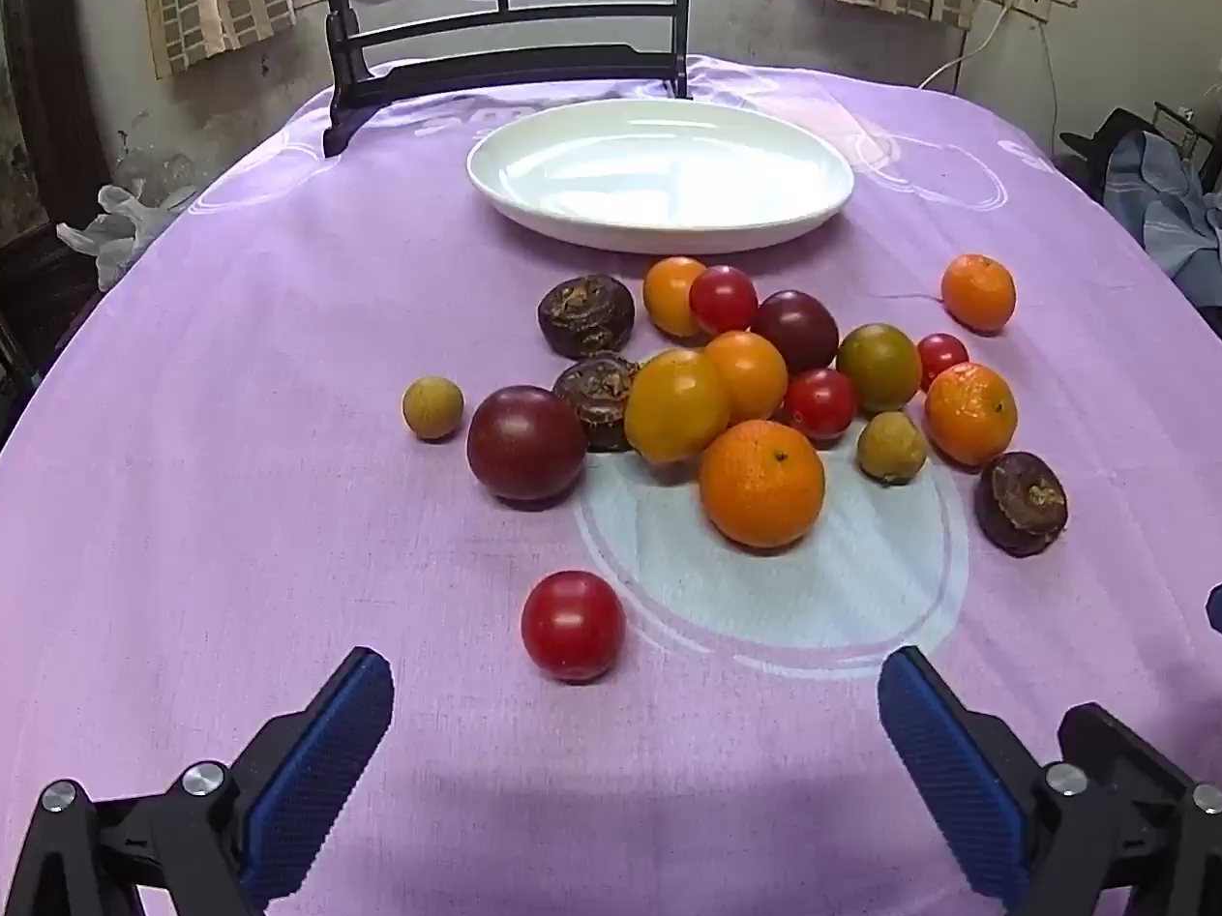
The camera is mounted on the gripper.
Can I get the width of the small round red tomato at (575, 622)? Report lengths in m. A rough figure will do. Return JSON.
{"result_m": 0.03}
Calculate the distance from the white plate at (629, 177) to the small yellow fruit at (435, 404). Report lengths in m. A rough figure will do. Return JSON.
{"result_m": 0.25}
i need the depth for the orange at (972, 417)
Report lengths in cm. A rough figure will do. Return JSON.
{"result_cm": 21}
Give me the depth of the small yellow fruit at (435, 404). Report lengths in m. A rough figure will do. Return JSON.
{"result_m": 0.22}
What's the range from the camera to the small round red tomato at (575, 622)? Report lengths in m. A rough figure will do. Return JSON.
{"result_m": 0.16}
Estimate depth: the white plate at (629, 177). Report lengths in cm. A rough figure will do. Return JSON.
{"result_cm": 37}
